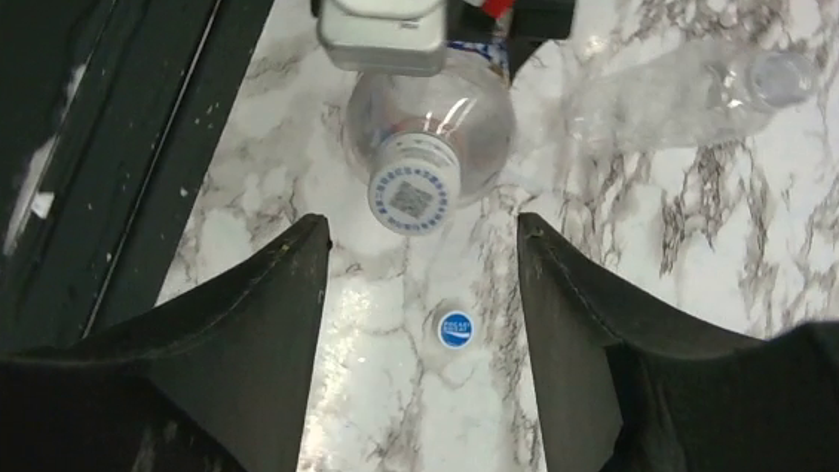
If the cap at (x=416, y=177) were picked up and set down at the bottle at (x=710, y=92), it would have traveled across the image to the right.
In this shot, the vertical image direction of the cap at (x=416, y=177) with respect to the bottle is down.
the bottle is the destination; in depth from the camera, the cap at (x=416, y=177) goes farther
